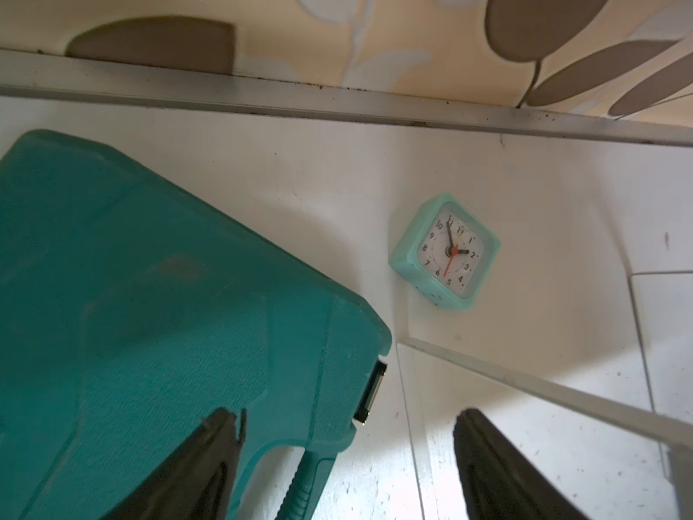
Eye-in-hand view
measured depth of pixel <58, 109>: 164 millimetres
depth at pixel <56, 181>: 116 millimetres
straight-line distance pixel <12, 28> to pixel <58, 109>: 45 millimetres
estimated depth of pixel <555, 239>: 281 millimetres
